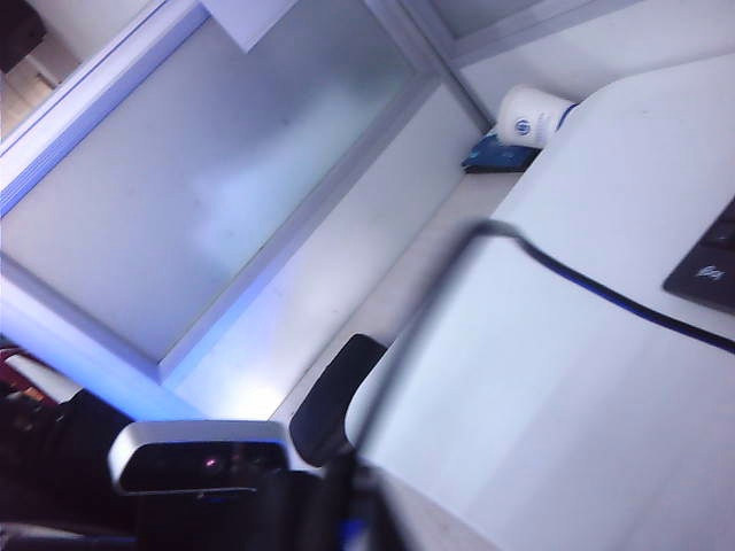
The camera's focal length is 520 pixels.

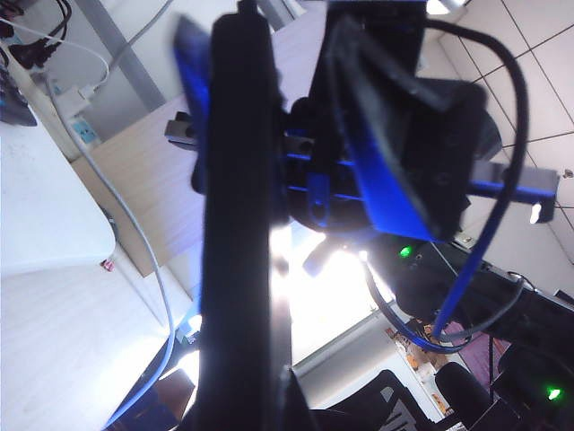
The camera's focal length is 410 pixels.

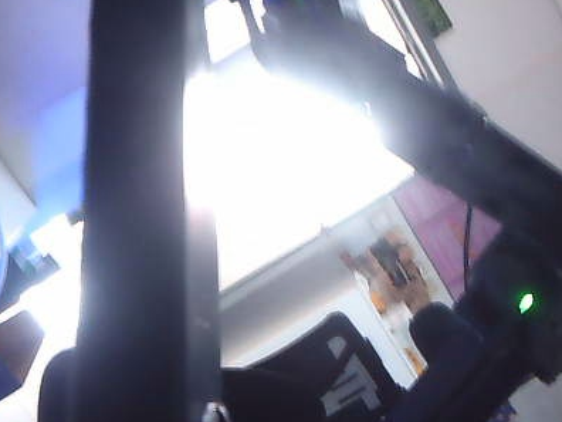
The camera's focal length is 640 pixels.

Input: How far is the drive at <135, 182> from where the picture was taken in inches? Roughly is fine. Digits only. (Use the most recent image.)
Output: 3
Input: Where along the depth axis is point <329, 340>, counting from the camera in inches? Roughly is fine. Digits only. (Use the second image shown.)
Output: 115
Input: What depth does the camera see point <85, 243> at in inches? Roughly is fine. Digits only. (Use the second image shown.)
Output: 15
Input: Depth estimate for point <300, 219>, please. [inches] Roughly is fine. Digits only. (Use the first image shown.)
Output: 28
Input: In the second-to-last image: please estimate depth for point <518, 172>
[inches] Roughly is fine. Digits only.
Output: 6
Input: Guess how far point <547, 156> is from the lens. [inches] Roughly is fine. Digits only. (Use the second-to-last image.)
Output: 108
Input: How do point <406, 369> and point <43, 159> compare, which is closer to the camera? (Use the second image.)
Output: point <43, 159>
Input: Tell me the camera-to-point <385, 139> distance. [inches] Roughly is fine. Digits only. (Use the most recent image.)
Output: 15
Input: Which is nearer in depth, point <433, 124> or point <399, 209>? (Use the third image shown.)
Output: point <433, 124>
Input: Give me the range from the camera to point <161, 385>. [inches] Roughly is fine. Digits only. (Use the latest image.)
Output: 3
